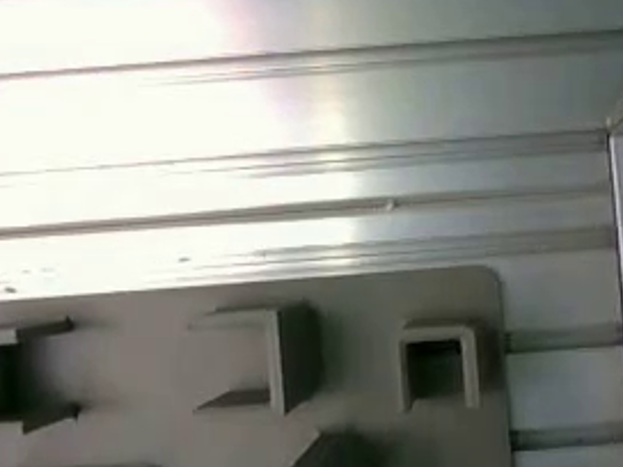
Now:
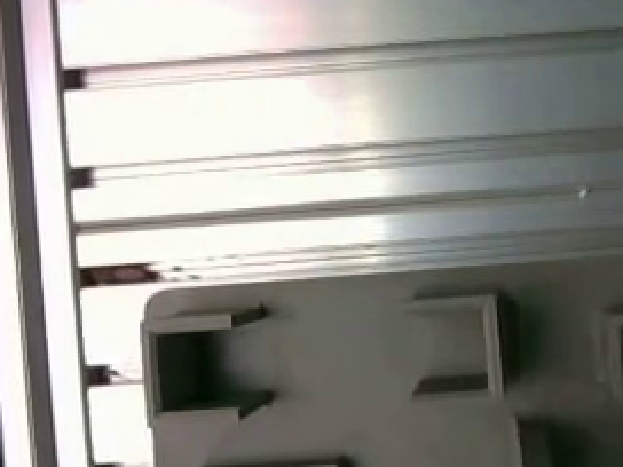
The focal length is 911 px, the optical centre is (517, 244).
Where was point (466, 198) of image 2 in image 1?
[272, 211]
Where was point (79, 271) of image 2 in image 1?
out of view
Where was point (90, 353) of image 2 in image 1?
out of view
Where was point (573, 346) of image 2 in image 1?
[377, 360]
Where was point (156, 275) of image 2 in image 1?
out of view
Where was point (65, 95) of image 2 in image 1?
out of view
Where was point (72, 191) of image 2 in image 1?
out of view
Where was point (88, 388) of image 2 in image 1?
out of view
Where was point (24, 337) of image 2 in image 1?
out of view
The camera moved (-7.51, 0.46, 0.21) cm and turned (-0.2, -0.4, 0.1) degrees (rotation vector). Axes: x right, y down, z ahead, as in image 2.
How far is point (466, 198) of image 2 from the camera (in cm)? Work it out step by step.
Same point in image 1: (272, 211)
Lens distortion: small
With the camera's turn undone = (272, 211) rotated by (0.2, 0.4, -0.1) degrees = (279, 208)
Parallax in x = 279 − 466 = -187 px
Pixels from centre = 279 − 517 = -238 px
Depth = (focal length × move right − pixels from centre × move ahead) / parallax = (911 × (-7.51) − (-238) × 0.21) / (-187) = (-6841.61 − (-49.98)) / (-187) = -6791.63 / (-187) = 36.3 cm
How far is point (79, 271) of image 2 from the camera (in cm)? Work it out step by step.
Same point in image 1: out of view, so can't triangulate
Depth by eye ≈ 36.5 cm
